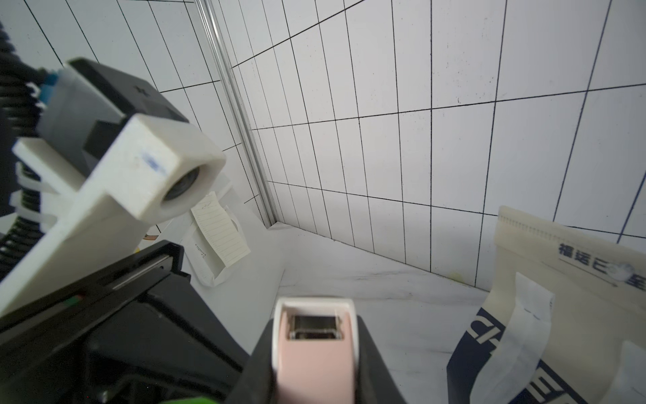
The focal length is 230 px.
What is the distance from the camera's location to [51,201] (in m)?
0.08

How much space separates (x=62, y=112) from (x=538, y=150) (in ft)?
1.40

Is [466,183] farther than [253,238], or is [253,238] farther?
[253,238]

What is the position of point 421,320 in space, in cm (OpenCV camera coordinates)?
(17.9, 18.3, 37.3)

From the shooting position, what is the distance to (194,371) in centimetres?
8.9

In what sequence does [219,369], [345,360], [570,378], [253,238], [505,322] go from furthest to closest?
[253,238] > [505,322] > [570,378] > [219,369] > [345,360]

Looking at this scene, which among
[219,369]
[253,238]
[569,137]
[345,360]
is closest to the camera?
[345,360]

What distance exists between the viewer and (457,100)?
12.55 inches

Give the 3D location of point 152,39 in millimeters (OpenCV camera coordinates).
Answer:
(-365, -343, 510)

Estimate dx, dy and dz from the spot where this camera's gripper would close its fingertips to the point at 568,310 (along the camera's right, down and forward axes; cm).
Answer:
(15.6, 1.2, 4.4)

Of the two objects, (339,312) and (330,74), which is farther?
(330,74)

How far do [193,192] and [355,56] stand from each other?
0.39 m

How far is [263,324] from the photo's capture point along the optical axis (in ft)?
1.39

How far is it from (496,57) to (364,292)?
1.293ft

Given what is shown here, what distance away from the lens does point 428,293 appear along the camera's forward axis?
1.346ft

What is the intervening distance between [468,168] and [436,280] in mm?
205

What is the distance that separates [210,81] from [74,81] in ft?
2.10

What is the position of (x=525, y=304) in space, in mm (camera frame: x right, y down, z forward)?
(155, 70, 165)

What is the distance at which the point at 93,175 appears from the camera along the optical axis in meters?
0.07

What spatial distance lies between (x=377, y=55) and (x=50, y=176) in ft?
1.32

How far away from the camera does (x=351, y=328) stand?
2.83 inches

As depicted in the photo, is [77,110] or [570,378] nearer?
[77,110]

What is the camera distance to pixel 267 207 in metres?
0.78

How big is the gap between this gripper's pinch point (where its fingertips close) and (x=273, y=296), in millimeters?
416

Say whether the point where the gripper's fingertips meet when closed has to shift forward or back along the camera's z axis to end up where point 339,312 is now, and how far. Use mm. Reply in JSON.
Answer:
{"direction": "back", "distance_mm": 22}

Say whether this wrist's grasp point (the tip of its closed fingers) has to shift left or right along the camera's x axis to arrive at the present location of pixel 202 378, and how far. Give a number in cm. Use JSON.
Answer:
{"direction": "left", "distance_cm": 4.5}

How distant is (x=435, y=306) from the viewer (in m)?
0.39
